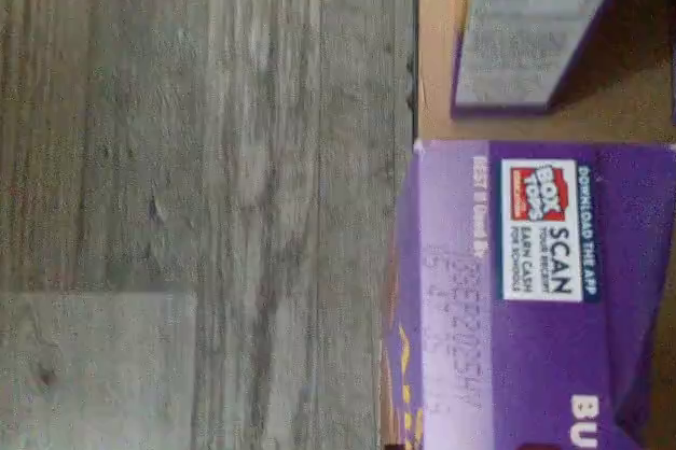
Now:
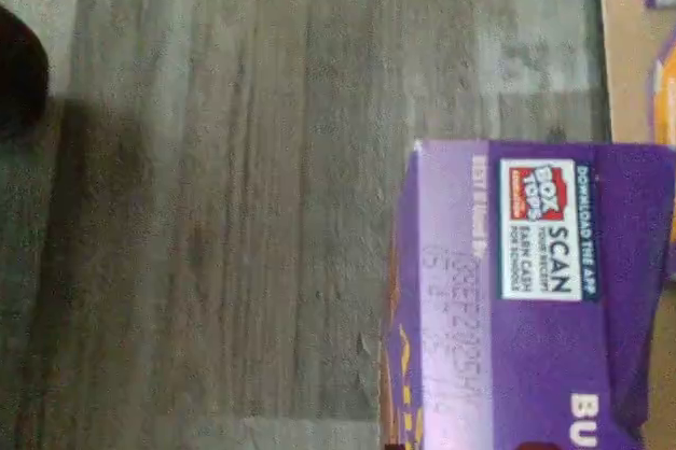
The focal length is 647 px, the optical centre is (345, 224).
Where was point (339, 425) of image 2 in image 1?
[127, 298]
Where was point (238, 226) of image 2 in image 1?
[17, 75]
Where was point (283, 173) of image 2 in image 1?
[69, 12]
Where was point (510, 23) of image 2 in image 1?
out of view
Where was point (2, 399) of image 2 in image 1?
out of view
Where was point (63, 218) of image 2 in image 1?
out of view
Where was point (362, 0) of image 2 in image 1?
out of view
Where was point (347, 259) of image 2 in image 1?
[141, 111]
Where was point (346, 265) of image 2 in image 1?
[140, 118]
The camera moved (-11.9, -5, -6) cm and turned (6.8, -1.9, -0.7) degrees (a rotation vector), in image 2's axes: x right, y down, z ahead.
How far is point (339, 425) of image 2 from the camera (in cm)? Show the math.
Match in image 1: (127, 298)
Lens distortion: small
Without the rotation = (127, 298) rotated by (-6.8, 1.9, 0.7) degrees = (145, 373)
Parallax in x = 145 - 339 = -194 px
Pixels from centre = 145 - 345 = -200 px
Depth = (focal length * move right - pixels from centre * move ahead) / parallax = (647 * (-11.9) - (-200) * (-6)) / (-194) = (-7699.3 - 1200) / (-194) = -8899.3 / (-194) = 45.9 cm
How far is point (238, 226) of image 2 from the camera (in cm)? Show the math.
Match in image 1: (17, 75)
Lens distortion: small
Without the rotation = (17, 75) rotated by (-6.8, 1.9, 0.7) degrees = (51, 152)
Parallax in x = 51 - 238 = -187 px
Pixels from centre = 51 - 345 = -294 px
Depth = (focal length * move right - pixels from centre * move ahead) / parallax = (647 * (-11.9) - (-294) * (-6)) / (-187) = (-7699.3 - 1764) / (-187) = -9463.3 / (-187) = 50.6 cm
